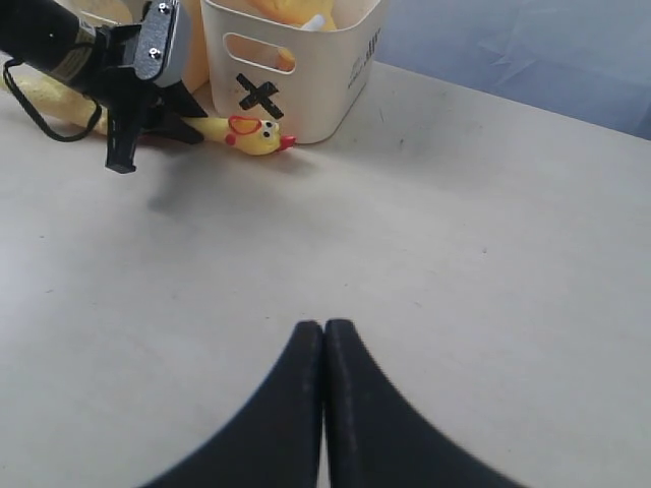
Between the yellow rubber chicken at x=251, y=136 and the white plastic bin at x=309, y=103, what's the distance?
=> 7.3 centimeters.
